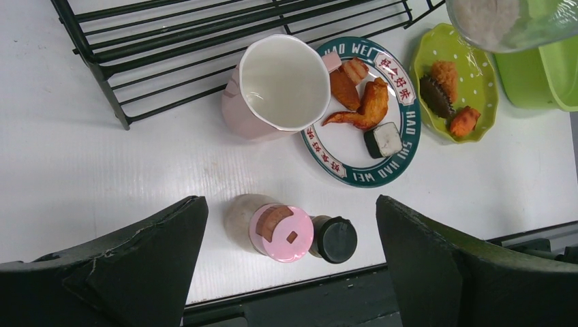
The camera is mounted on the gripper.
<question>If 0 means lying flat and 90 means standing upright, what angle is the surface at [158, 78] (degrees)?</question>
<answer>2 deg</answer>
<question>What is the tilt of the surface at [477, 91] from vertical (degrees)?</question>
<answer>84 deg</answer>
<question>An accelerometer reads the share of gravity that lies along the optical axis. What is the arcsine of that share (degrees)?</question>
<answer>66 deg</answer>
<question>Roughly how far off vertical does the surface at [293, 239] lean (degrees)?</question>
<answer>88 deg</answer>
